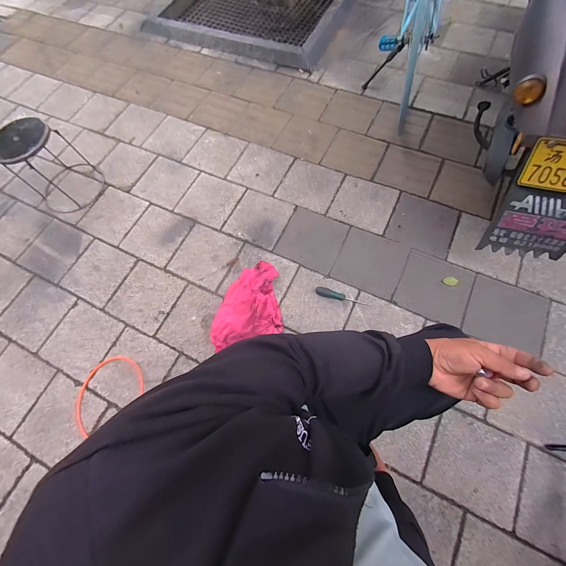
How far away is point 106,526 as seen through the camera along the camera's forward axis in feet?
0.398

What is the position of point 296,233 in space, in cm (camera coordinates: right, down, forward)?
(5.4, -20.1, 115.9)

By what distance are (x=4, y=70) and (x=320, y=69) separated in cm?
184.3

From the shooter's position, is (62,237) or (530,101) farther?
(62,237)

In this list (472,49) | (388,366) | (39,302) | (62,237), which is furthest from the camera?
(472,49)

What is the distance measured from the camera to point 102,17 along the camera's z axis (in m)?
1.760

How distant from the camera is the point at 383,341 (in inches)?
17.16

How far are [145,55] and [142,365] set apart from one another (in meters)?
1.728

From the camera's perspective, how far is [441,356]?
1.400 ft

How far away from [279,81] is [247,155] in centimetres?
50.3

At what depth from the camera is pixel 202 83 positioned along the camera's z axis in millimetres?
1516

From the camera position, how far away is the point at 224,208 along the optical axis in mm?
1228

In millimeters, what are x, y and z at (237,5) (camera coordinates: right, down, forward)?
(-291, -1785, 1825)

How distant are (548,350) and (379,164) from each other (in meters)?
0.918

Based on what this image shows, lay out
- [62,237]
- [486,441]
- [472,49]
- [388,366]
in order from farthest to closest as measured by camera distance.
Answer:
[472,49], [62,237], [486,441], [388,366]

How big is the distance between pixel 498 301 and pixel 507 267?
0.139 m

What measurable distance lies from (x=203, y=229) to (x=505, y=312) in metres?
1.166

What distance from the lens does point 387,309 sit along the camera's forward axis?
3.350 ft

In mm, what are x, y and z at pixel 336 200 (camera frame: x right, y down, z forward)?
(227, -354, 1209)

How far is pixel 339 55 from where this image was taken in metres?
1.484

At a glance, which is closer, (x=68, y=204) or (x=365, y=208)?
(x=365, y=208)

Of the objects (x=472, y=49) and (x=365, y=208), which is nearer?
(x=365, y=208)

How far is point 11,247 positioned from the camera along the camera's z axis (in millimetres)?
1210
